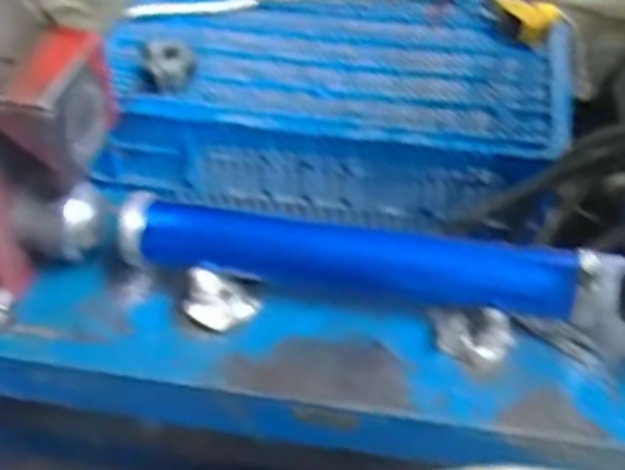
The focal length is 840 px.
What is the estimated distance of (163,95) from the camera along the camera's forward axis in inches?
41.41

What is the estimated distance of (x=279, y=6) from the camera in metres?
1.215

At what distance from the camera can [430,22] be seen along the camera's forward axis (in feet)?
3.856

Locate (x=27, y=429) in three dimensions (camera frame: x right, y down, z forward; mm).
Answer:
(-314, 215, 950)

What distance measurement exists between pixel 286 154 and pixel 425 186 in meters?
0.180

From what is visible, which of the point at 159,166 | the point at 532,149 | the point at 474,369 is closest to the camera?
the point at 474,369

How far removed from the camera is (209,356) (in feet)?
2.081

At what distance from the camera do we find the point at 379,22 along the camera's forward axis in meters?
1.183

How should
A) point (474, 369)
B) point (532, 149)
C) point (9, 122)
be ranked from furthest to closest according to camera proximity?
point (532, 149) → point (474, 369) → point (9, 122)

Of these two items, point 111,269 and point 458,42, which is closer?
point 111,269

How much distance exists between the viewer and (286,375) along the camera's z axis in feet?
2.075

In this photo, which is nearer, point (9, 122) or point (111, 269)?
point (9, 122)

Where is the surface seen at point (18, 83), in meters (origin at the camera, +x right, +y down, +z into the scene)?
(-0.182, -0.093, 0.547)

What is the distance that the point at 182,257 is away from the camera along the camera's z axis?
647 mm

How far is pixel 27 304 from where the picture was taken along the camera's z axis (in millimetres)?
665

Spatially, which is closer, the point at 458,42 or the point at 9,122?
the point at 9,122

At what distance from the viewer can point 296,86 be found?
42.82 inches

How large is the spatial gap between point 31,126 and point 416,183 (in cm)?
60.5

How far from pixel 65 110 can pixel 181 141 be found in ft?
1.724

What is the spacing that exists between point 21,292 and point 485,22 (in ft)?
2.447

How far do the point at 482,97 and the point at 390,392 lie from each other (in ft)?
1.880

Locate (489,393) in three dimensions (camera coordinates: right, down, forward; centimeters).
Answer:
(12.8, 11.5, 59.8)

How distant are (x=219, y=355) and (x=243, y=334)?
2.5cm
